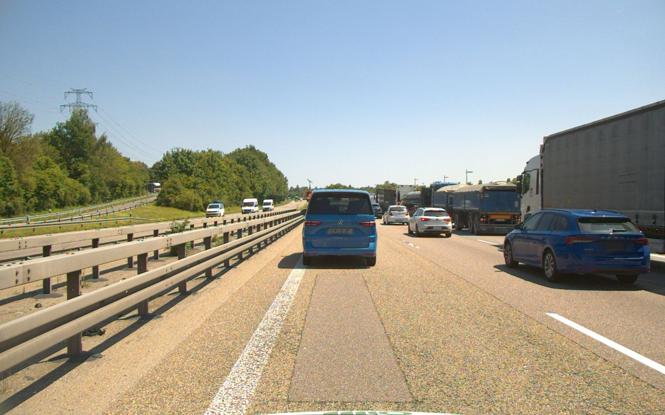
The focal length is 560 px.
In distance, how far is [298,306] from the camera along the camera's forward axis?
27.6ft

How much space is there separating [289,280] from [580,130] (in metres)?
11.3

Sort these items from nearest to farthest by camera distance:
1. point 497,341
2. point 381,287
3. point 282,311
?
point 497,341 → point 282,311 → point 381,287

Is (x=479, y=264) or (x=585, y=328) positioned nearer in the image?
(x=585, y=328)

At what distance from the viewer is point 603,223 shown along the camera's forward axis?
1065cm

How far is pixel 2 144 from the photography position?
222ft

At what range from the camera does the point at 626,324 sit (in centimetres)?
729

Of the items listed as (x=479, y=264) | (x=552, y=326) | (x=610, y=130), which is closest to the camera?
(x=552, y=326)

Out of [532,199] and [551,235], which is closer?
[551,235]

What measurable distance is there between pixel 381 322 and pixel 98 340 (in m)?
3.42

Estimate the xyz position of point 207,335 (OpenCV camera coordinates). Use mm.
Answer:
(-1518, 1467, 6523)

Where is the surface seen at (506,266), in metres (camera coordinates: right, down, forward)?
(4.29, 1.52, 14.24)

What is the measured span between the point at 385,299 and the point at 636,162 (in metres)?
9.04

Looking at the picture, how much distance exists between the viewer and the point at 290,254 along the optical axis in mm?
17321

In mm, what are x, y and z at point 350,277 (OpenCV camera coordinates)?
(271, 1480, 11807)

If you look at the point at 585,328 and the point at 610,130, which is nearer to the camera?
the point at 585,328

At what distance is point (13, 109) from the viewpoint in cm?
7213

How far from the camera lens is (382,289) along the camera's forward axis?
10.2m

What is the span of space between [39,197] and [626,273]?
8311 centimetres

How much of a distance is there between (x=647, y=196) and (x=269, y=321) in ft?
35.8

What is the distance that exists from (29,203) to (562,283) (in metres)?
79.2

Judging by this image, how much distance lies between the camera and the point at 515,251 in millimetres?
14031

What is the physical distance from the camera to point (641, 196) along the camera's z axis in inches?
555
